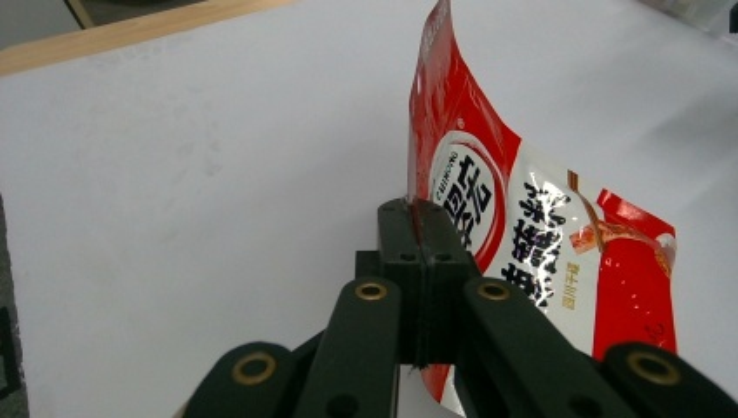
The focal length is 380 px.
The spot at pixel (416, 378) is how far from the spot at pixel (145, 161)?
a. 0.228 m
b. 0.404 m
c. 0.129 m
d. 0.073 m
a
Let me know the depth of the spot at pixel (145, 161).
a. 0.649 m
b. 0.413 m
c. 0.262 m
c
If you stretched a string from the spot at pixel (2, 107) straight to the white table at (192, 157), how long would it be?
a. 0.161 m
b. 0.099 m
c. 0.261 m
a
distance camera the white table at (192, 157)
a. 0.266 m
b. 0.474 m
a
